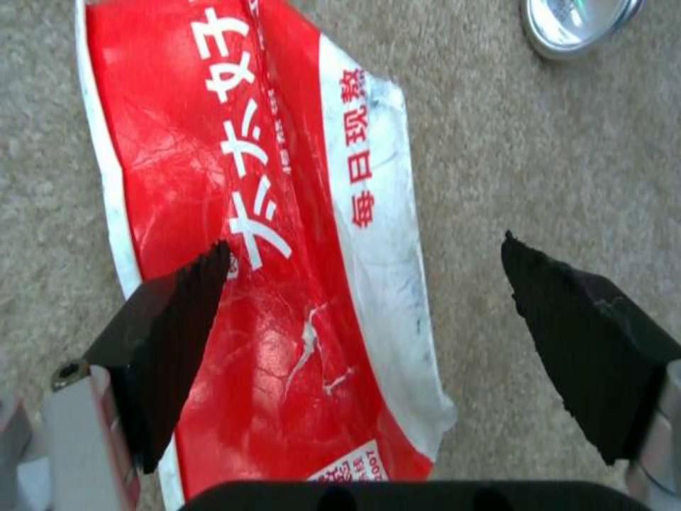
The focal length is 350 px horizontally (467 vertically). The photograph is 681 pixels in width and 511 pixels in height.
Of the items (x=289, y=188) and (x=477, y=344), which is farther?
(x=477, y=344)

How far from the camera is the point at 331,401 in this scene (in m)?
0.134

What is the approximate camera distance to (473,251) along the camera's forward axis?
0.181m

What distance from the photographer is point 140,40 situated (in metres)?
0.123

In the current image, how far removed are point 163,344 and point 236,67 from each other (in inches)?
3.27

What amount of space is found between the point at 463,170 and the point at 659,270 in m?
0.158

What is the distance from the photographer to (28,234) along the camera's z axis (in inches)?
4.90

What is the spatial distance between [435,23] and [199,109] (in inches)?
4.66

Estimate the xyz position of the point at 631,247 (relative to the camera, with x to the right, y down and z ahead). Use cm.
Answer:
(18.7, -0.5, 22.0)

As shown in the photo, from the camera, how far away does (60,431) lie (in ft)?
0.200

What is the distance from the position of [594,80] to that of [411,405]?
0.201 m

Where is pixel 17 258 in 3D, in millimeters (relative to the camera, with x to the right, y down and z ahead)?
(-116, 0, 124)

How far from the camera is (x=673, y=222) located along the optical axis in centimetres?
23.2

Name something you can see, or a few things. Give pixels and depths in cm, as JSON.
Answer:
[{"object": "red snack packet", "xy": [284, 248], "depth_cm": 13.3}]

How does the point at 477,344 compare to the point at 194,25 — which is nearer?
the point at 194,25

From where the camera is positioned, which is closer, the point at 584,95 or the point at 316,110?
the point at 316,110

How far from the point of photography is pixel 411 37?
167mm

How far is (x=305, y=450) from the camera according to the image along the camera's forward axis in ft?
0.438
